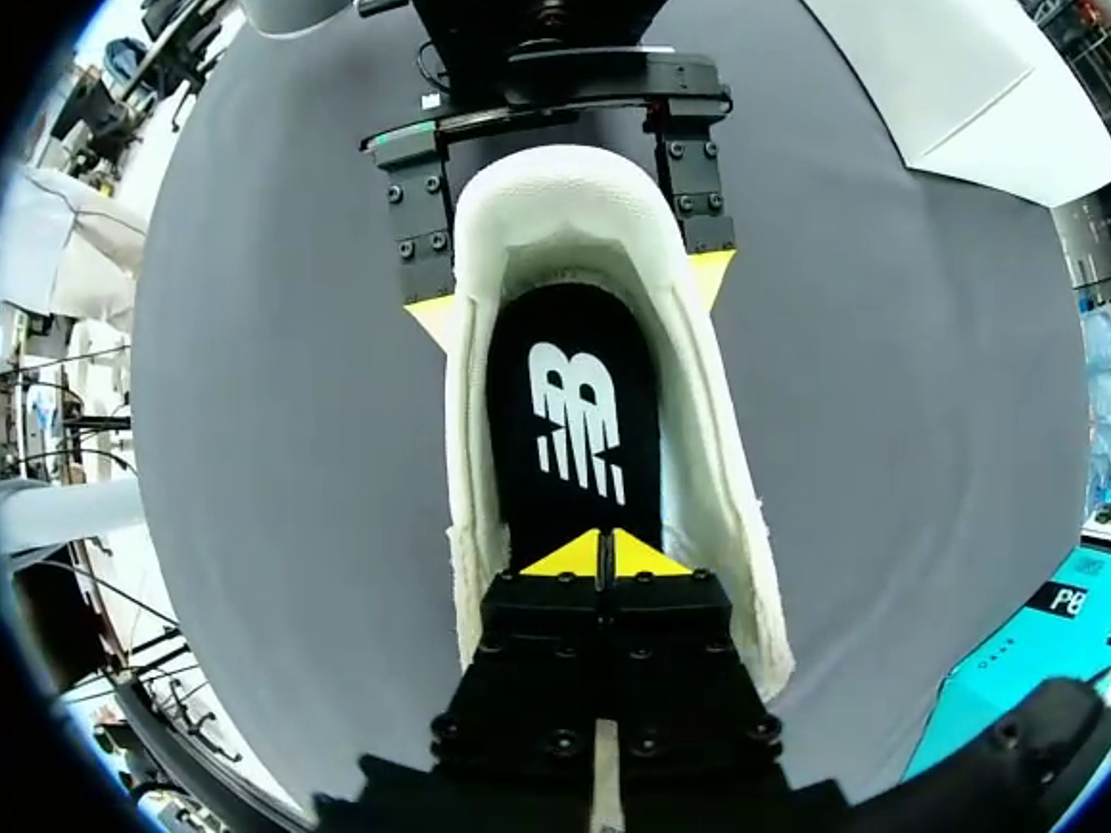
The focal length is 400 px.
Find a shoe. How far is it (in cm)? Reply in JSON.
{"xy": [586, 371], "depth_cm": 13.9}
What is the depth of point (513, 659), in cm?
6.4
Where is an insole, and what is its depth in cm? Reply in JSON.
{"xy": [572, 411], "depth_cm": 13.9}
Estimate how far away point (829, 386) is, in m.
0.181
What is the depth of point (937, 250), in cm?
18.9
